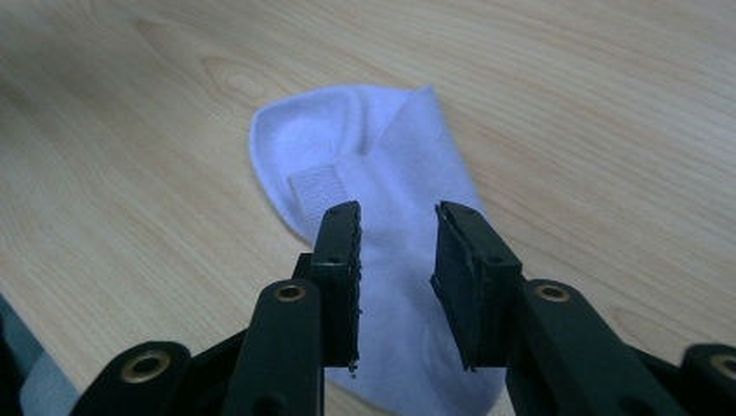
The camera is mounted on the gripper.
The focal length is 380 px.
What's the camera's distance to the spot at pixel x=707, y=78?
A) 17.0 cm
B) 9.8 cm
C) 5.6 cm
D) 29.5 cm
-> A)
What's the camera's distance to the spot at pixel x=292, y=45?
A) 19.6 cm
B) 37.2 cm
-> A)
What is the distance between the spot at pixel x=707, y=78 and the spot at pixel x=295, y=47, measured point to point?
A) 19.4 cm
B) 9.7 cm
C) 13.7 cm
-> A)
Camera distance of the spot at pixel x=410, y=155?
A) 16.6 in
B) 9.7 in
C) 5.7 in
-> C)
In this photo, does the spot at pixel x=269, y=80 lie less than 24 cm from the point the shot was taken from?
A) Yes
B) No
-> A)
